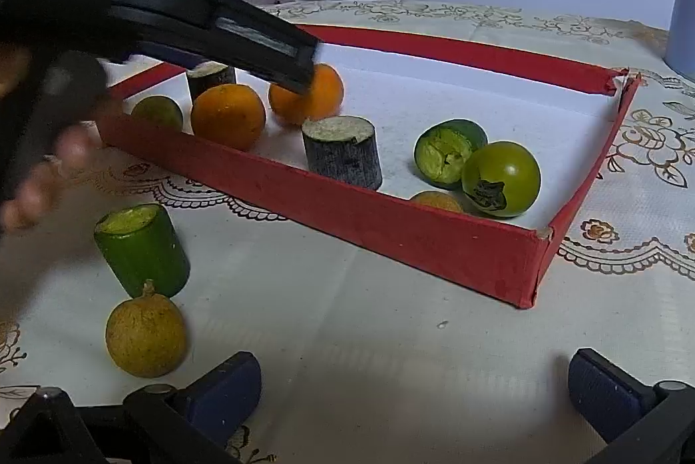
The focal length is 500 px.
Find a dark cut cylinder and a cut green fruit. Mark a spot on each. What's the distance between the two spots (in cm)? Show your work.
Dark cut cylinder: pixel (343, 153), depth ≈ 21.8 cm
Cut green fruit: pixel (445, 153), depth ≈ 23.4 cm
Offset in the image plane ≈ 4.6 cm
Depth offset = 23.4 - 21.8 = 1.6 cm
Total distance = √(offset in the image plane² + depth offset²) = √(4.6² + 1.6²) = 4.9 cm
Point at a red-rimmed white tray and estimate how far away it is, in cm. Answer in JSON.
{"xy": [420, 243], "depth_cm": 18.5}
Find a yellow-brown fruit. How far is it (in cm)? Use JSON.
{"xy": [146, 336], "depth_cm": 14.3}
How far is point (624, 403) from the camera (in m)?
0.100
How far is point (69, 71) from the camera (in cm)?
13.6
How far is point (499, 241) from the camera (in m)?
0.165
